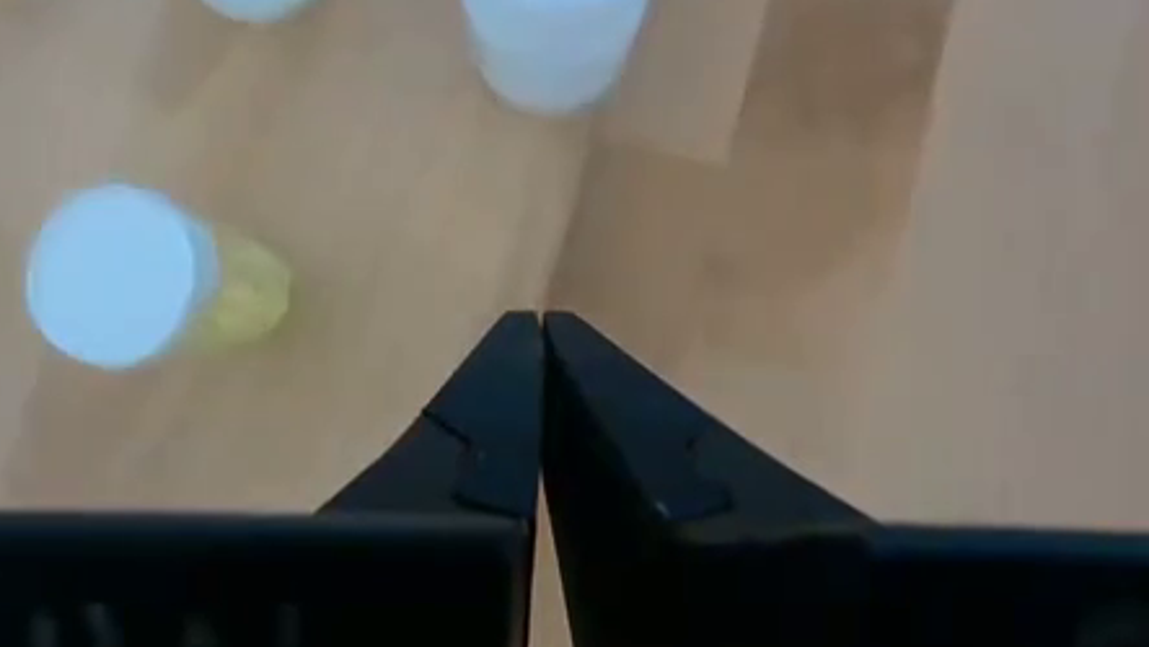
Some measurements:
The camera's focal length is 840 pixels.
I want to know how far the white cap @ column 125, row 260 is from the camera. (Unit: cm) 12.4 cm
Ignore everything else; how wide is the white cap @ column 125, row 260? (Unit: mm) 27 mm
